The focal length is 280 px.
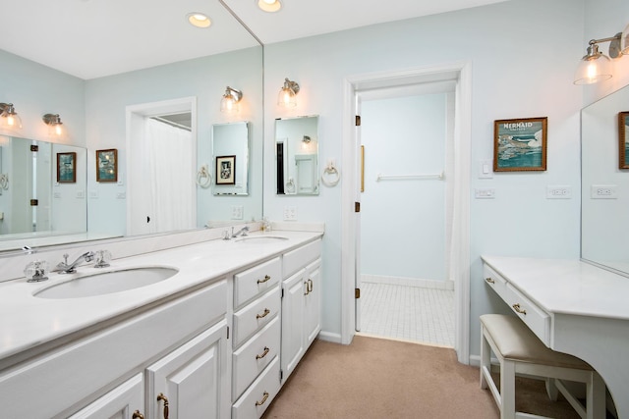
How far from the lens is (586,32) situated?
1.73 meters

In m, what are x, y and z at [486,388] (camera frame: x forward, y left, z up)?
(1.69, -1.02, -1.07)

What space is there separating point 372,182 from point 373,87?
172cm

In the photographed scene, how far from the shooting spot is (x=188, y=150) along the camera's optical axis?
176 cm

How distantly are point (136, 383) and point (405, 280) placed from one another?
3.41 metres

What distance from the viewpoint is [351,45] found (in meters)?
2.20

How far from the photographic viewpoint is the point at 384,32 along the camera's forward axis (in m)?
2.12

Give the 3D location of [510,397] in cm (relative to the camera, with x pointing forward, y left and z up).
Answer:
(128, -88, -85)

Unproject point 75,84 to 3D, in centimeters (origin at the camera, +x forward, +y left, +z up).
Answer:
(114, 96, 50)

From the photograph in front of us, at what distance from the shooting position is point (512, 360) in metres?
1.29

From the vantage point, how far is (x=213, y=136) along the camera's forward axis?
6.58 ft

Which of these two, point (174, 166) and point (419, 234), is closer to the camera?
point (174, 166)

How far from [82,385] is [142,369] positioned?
165 millimetres

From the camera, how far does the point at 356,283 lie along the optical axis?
2439mm

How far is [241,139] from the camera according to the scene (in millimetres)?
2289

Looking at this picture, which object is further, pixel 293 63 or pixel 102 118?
pixel 293 63

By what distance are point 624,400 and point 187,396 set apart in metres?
1.52

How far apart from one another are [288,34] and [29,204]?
205 cm

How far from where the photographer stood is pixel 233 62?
2.12m

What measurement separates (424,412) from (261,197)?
1.83 metres

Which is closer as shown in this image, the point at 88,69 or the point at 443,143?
the point at 88,69

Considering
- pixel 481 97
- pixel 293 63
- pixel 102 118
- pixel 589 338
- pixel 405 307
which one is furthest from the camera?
pixel 405 307

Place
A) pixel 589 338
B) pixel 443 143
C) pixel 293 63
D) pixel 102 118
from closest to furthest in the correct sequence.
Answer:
pixel 589 338 < pixel 102 118 < pixel 293 63 < pixel 443 143
